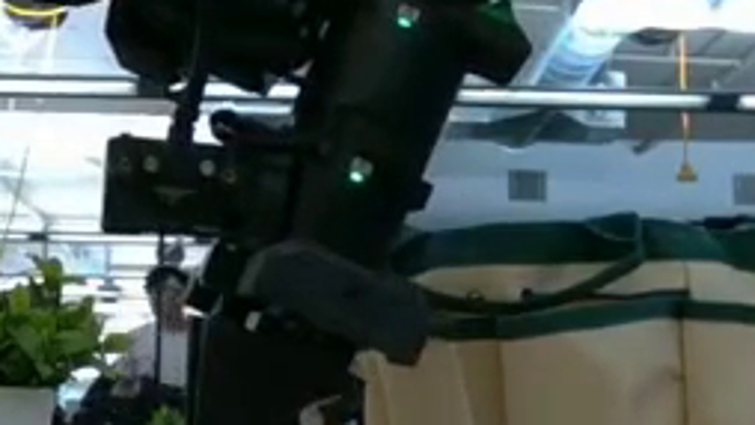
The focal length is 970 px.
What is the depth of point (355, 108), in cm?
34.9
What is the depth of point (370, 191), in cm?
35.0
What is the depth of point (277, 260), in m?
0.277
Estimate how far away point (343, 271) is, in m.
0.281
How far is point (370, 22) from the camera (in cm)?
35.2
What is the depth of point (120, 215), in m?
0.338
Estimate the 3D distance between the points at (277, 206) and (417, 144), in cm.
6.0
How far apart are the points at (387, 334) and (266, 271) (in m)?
0.040
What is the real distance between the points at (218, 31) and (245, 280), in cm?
12.8
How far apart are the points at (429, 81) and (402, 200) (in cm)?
4.4
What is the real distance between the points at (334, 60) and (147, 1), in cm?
7.3
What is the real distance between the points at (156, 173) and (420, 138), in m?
0.103
